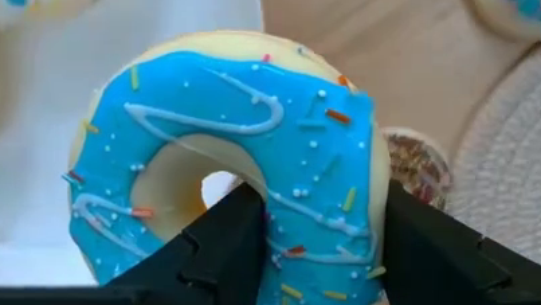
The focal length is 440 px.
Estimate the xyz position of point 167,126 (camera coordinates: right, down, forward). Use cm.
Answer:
(-2.1, -0.5, 9.0)

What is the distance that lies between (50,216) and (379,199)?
138 mm

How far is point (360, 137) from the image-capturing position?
0.084 metres

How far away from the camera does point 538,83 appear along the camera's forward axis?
6.65 inches

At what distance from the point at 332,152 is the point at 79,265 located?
132 mm

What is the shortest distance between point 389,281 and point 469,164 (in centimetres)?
10.4

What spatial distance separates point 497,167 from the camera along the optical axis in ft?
0.575

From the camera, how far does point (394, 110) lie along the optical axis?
179 millimetres

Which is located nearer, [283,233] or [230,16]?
[283,233]

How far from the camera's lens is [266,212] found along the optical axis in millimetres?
91

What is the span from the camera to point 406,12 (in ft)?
0.560

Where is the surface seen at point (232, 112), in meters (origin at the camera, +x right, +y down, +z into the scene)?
(-0.007, -0.008, 0.086)

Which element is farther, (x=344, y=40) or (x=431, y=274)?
(x=344, y=40)

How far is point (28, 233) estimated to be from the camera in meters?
0.173

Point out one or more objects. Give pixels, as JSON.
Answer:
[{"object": "big blue donut", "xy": [235, 184]}]

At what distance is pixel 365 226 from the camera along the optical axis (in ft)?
0.283

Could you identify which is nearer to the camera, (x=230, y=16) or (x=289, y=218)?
(x=289, y=218)

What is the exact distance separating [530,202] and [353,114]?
5.35 inches
